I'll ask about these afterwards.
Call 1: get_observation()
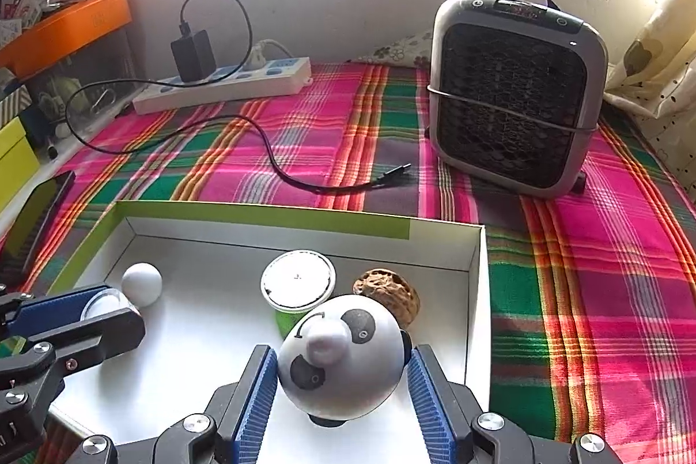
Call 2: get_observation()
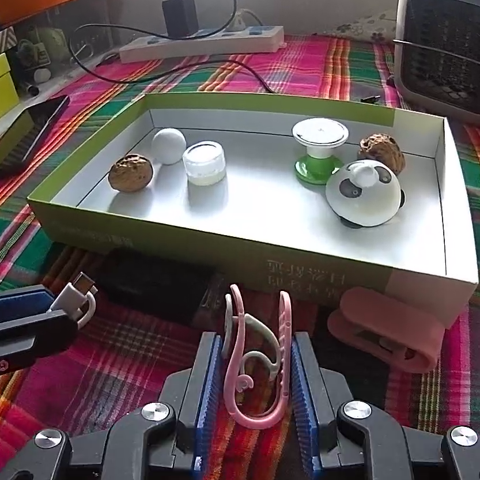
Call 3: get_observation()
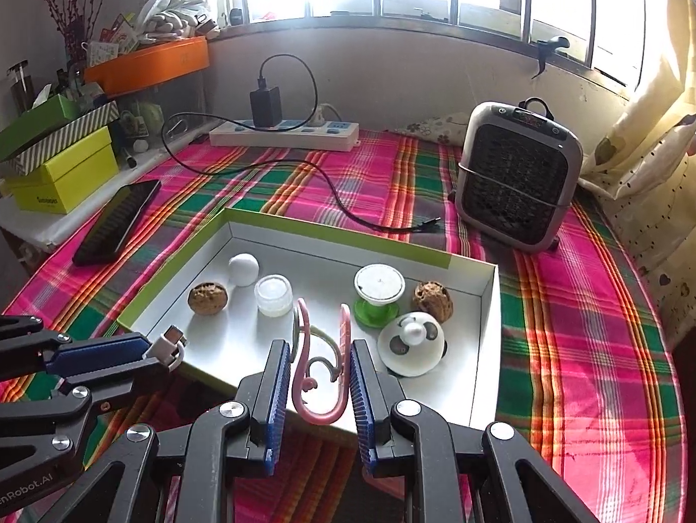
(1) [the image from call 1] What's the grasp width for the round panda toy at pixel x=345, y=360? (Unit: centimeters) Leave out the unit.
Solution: 4.4
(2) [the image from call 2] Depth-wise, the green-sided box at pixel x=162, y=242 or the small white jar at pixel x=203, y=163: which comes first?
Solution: green-sided box
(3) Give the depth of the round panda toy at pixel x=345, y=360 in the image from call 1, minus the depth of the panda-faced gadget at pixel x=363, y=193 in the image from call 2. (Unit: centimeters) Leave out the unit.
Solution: -7.8
